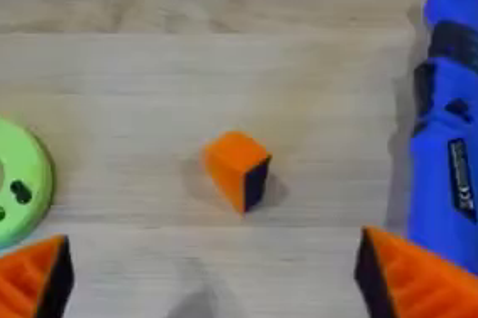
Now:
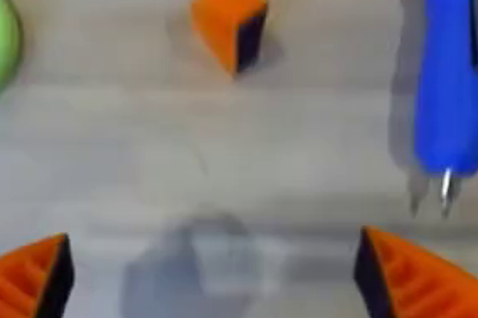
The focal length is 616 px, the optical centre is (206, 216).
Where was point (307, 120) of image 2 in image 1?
[309, 254]
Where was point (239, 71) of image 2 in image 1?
[247, 211]
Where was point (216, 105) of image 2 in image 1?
[226, 240]
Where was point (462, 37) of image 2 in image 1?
[444, 182]
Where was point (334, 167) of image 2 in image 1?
[336, 297]
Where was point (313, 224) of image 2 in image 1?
out of view
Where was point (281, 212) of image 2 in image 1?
out of view
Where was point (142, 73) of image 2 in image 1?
[160, 212]
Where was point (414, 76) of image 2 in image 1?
[406, 214]
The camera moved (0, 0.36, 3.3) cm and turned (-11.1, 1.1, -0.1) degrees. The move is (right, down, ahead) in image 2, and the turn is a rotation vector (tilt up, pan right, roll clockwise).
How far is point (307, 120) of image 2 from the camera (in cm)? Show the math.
In image 1: (309, 254)
Lens distortion: small
Corrected for the turn = (309, 254) rotated by (11.1, -1.1, 0.1) degrees = (298, 134)
Disparity in y = 134 − 120 = 14 px
Pixels from centre = 134 − 216 = -82 px
Depth = (focal length × move down − pixels from centre × move ahead) ÷ disparity = (616 × 0.36 − (-82) × 3.3) ÷ 14 = (221.76 − (-270.6)) ÷ 14 = 492.36 ÷ 14 = 35.2 cm
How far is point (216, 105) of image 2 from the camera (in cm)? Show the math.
In image 1: (226, 240)
Lens distortion: small
Corrected for the turn = (226, 240) rotated by (11.1, -1.1, 0.1) degrees = (214, 120)
Disparity in y = 120 − 105 = 15 px
Pixels from centre = 120 − 216 = -96 px
Depth = (focal length × move down − pixels from centre × move ahead) ÷ disparity = (616 × 0.36 − (-96) × 3.3) ÷ 15 = (221.76 − (-316.8)) ÷ 15 = 538.56 ÷ 15 = 35.9 cm
